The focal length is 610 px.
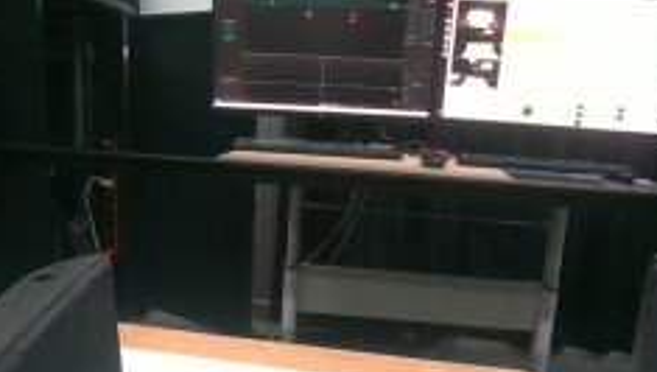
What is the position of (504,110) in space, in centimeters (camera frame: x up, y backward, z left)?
(21.0, -176.5, -49.7)

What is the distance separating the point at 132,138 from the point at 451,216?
1.220 meters

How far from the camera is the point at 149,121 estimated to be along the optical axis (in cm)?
226.1

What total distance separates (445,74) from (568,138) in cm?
42.8

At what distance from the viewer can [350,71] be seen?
180.1 centimetres

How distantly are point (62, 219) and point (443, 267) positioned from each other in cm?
133.0

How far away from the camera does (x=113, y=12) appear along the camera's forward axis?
214.1 cm

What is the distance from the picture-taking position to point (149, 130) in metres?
2.264

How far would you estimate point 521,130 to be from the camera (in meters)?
1.774

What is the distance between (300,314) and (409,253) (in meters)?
0.498

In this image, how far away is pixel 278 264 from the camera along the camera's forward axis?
86.99 inches

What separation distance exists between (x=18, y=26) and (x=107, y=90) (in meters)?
0.626

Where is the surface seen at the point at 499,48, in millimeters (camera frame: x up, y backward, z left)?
(378, -1750, -473)

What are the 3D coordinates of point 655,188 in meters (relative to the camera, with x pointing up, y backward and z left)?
(-0.008, -1.354, -0.714)

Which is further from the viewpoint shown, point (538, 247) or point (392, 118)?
point (538, 247)

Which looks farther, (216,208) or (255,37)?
(216,208)

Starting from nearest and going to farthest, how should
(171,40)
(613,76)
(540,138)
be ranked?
1. (613,76)
2. (540,138)
3. (171,40)

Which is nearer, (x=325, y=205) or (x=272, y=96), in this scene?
(x=272, y=96)

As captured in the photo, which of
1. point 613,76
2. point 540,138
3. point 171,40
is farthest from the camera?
point 171,40

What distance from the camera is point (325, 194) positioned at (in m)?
2.237

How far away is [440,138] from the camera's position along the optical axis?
1.880 m

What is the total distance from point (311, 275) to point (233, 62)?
70.0cm

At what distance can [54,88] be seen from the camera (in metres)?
1.735
